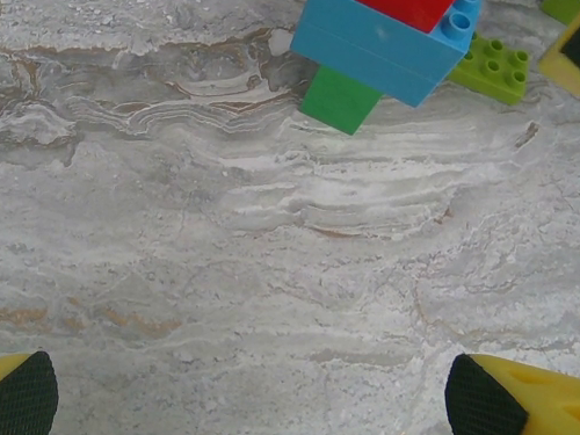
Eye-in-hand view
Question: If the photo were rotated 180 degrees, would the lime brick at 492,66 be to the right or left of the green brick at 340,98?
Answer: Left.

Question: If the green brick at 340,98 is towed to the left on screen, is it being pulled toward the lime brick at 492,66?
Answer: No.

Question: To touch the lime brick at 492,66, would the camera have to travel farther than the light blue brick at 377,28 is from it?
Answer: Yes.

Question: Of the gripper's right or left sides in the wrist camera view, which one lacks the light blue brick at 377,28?
Answer: Left.

